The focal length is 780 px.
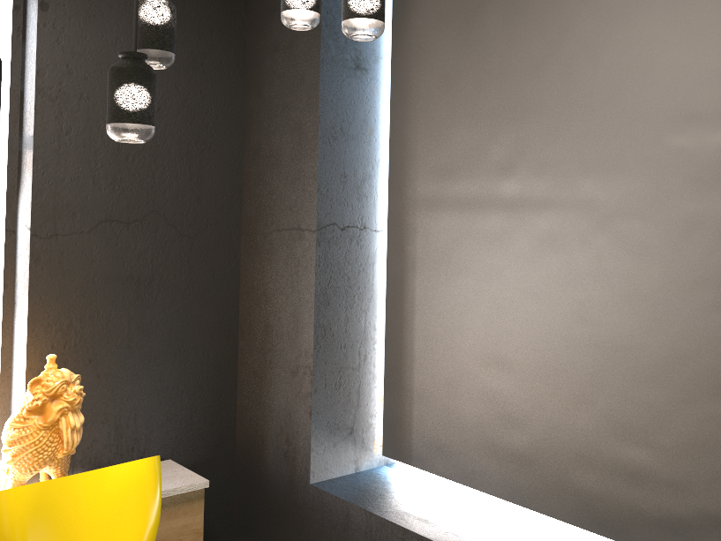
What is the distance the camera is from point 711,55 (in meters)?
2.67

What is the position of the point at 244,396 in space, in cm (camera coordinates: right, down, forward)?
(-63, 67, 428)

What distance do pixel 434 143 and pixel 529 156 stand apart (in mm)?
581

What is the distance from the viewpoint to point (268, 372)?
161 inches

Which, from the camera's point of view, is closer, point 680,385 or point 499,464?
point 680,385

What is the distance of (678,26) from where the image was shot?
2.76 meters

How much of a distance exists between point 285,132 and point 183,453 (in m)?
1.74

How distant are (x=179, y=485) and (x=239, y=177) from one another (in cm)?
160

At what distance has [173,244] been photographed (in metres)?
4.03

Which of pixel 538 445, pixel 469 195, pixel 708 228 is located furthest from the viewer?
pixel 469 195

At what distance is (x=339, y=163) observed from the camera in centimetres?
382

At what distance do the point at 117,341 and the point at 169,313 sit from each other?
0.30 metres

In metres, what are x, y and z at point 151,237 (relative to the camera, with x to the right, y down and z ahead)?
(-1.05, -0.17, 3.94)

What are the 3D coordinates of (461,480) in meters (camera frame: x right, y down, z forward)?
(0.46, 0.95, 3.66)

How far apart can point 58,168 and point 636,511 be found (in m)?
2.86

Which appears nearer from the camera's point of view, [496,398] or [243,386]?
[496,398]

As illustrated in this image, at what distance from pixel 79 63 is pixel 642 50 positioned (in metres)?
2.52

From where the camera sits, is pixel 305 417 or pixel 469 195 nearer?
pixel 469 195

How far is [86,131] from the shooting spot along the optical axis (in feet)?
12.1

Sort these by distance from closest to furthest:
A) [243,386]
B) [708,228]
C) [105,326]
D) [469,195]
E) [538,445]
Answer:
[708,228] < [538,445] < [469,195] < [105,326] < [243,386]

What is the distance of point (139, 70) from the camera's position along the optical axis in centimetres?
196

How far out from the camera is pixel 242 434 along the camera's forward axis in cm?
430

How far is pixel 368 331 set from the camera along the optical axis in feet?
13.1
